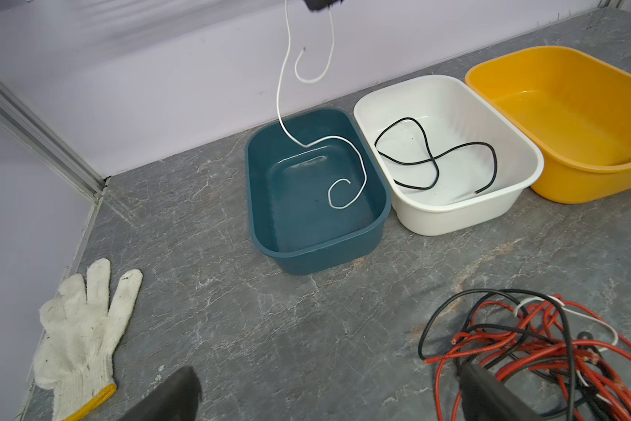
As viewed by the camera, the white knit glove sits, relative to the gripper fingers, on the left.
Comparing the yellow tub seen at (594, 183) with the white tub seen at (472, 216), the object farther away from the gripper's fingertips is the yellow tub.
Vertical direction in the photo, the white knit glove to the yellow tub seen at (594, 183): up.
